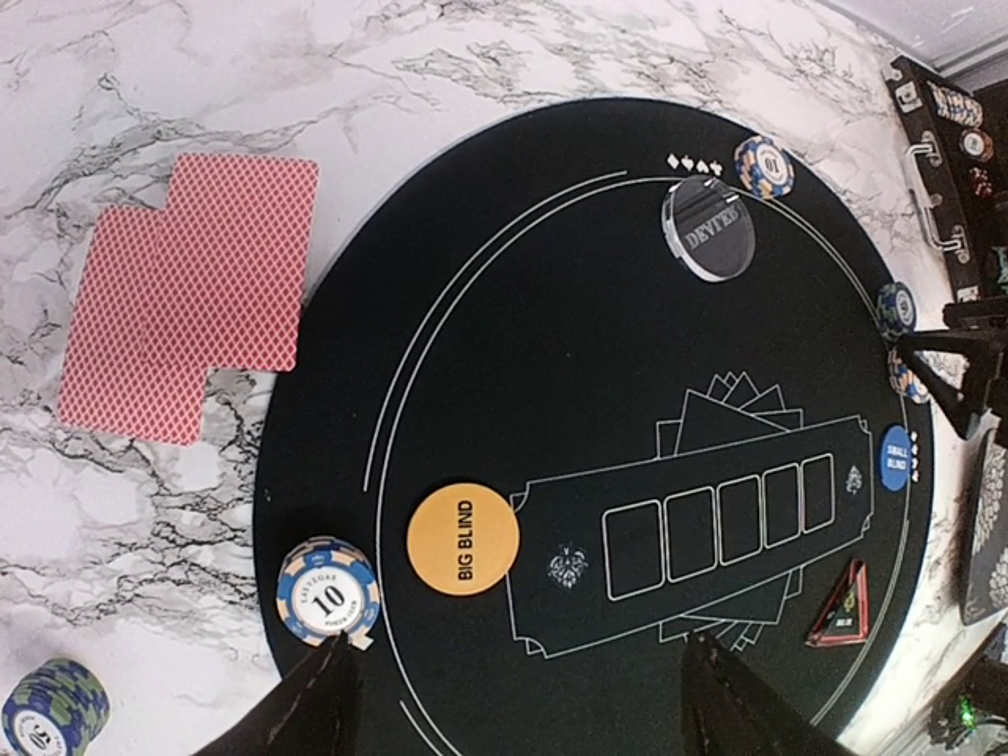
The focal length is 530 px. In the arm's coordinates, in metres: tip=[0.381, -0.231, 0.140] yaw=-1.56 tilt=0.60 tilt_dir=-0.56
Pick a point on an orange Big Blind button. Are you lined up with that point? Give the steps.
Orange Big Blind button: pixel (463, 537)
Going straight down, the gripper lands at: (414, 537)
Gap right in the image ≈ 0.021 m
Gap up in the image ≈ -0.001 m
Image right, in the arm's axes = (cos(yaw), sin(yaw)) = (cos(-1.56), sin(-1.56)) = (0.011, -1.000)
Image up, in the arm's axes = (-sin(yaw), cos(yaw)) = (1.000, 0.011)
Move = gap right · image right + gap up · image up = 0.021 · (0.011, -1.000) + (-0.001) · (1.000, 0.011) = (-0.001, -0.021) m
Target = tip + move = (0.381, -0.231) + (-0.001, -0.021) = (0.380, -0.252) m
Length of the move = √((-0.001)² + (-0.021)²) = 0.021 m
Lined up (within 0.02 m)? 0.021 ≥ 0.02, so no
